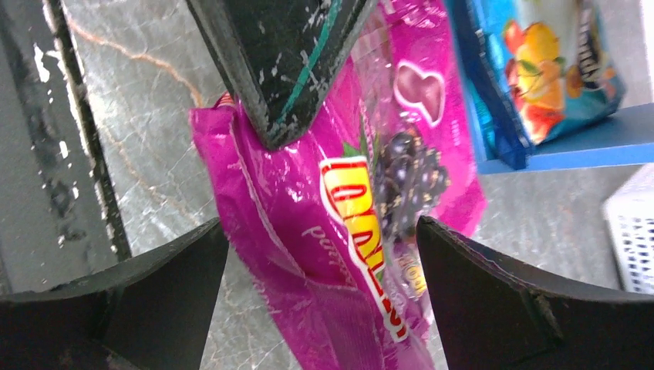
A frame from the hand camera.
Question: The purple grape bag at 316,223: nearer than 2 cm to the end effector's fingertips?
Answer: Nope

